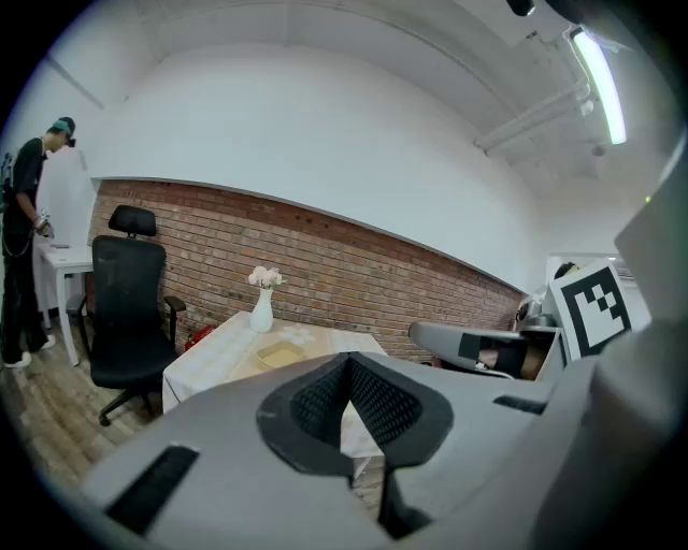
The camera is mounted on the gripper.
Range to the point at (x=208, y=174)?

72.7 cm

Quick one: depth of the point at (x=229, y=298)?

94.5 cm

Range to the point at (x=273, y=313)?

102.1 cm

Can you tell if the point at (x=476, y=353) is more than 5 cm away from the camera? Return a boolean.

True

